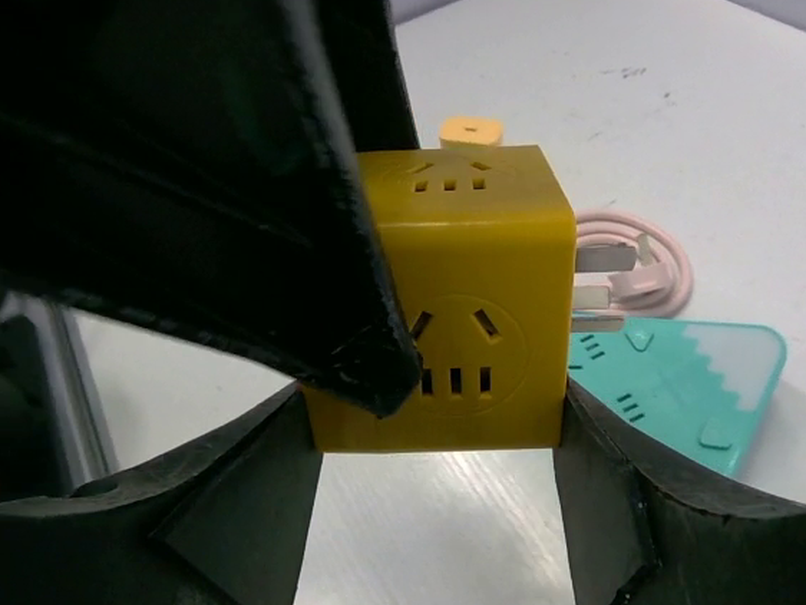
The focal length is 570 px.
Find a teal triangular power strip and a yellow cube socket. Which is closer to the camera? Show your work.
Teal triangular power strip: pixel (693, 383), depth ≈ 29.0 cm
Yellow cube socket: pixel (476, 225), depth ≈ 10.7 cm
Compare the depths: 10.7 < 29.0
Answer: yellow cube socket
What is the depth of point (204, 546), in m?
0.077
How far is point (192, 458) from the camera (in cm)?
9.0
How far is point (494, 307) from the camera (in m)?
0.114
